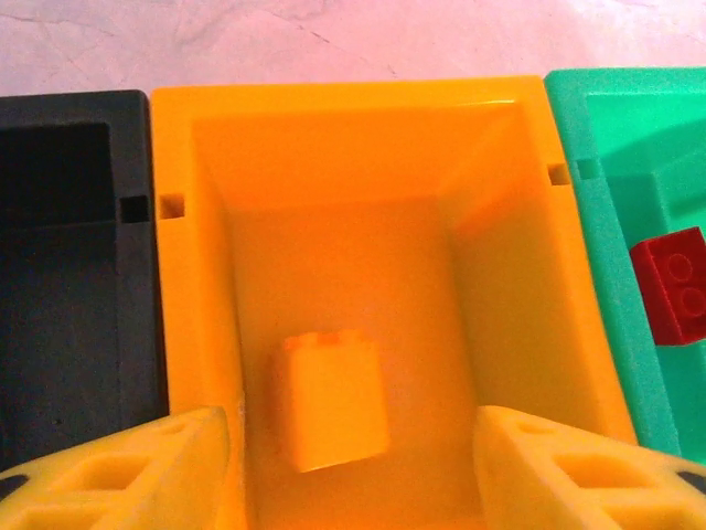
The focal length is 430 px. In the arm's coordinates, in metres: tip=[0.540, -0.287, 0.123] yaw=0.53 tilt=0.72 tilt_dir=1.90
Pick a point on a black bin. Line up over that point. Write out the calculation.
Black bin: pixel (66, 276)
Spot straight below the gripper: (320, 409)
Error right in the image ~ -0.101 m
Error up in the image ~ 0.051 m
Image right, in the arm's axes = (cos(yaw), sin(yaw)) = (cos(0.53), sin(0.53)) = (0.863, 0.506)
Image up, in the arm's axes = (-sin(yaw), cos(yaw)) = (-0.506, 0.863)
Move = error right * image right + error up * image up = -0.101 * (0.863, 0.506) + 0.051 * (-0.506, 0.863) = (-0.113, -0.007) m
Goal = tip + move = (0.540, -0.287) + (-0.113, -0.007) = (0.427, -0.294) m
Length of the move = sqrt((-0.113)**2 + (-0.007)**2) = 0.113 m
Already lined up (within 0.02 m)? 0.113 >= 0.02, so no
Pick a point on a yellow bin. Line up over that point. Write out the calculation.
Yellow bin: pixel (203, 276)
Spot straight below the gripper: (320, 409)
Error right in the image ~ -0.035 m
Error up in the image ~ 0.037 m
Image right, in the arm's axes = (cos(yaw), sin(yaw)) = (cos(0.53), sin(0.53)) = (0.863, 0.506)
Image up, in the arm's axes = (-sin(yaw), cos(yaw)) = (-0.506, 0.863)
Move = error right * image right + error up * image up = -0.035 * (0.863, 0.506) + 0.037 * (-0.506, 0.863) = (-0.049, 0.014) m
Goal = tip + move = (0.540, -0.287) + (-0.049, 0.014) = (0.491, -0.273) m
Length of the move = sqrt((-0.049)**2 + 0.014**2) = 0.051 m
Already lined up (within 0.02 m)? 0.051 >= 0.02, so no
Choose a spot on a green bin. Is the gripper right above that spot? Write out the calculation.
Green bin: pixel (602, 255)
Spot straight below the gripper: (320, 409)
Error right in the image ~ 0.079 m
Error up in the image ~ 0.045 m
Image right, in the arm's axes = (cos(yaw), sin(yaw)) = (cos(0.53), sin(0.53)) = (0.863, 0.506)
Image up, in the arm's axes = (-sin(yaw), cos(yaw)) = (-0.506, 0.863)
Move = error right * image right + error up * image up = 0.079 * (0.863, 0.506) + 0.045 * (-0.506, 0.863) = (0.045, 0.079) m
Goal = tip + move = (0.540, -0.287) + (0.045, 0.079) = (0.585, -0.208) m
Length of the move = sqrt(0.045**2 + 0.079**2) = 0.091 m
Lined up (within 0.02 m)? 0.091 >= 0.02, so no
